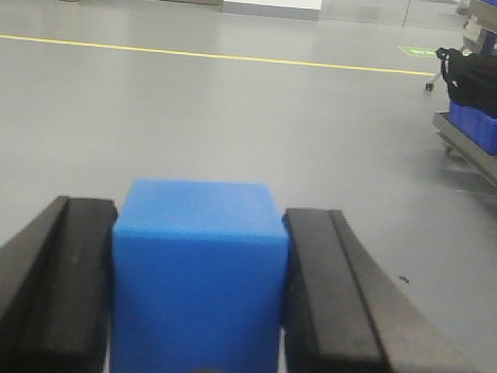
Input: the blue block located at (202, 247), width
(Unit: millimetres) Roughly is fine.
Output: 32 millimeters
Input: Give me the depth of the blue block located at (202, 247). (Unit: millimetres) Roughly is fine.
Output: 97 millimeters
